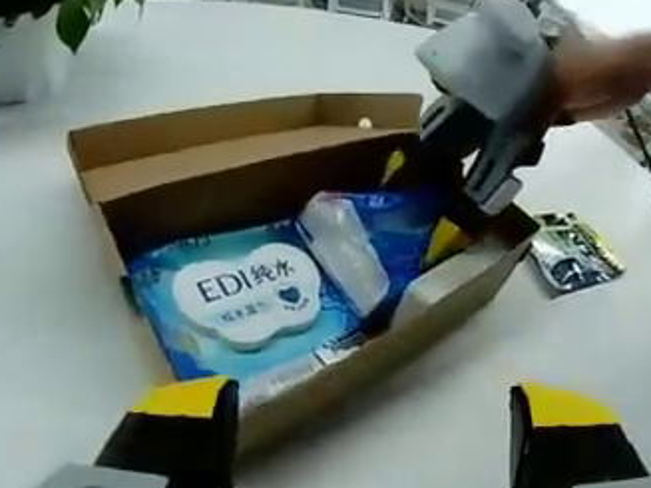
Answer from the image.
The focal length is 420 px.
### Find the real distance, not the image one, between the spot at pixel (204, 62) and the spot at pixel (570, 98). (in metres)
Close to 0.558 m.

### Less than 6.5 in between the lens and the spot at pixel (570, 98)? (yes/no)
no

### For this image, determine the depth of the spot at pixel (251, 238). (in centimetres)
The spot at pixel (251, 238) sits about 31.3 cm away.

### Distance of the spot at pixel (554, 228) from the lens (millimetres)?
Estimated at 465 mm.

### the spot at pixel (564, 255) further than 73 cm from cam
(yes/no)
no

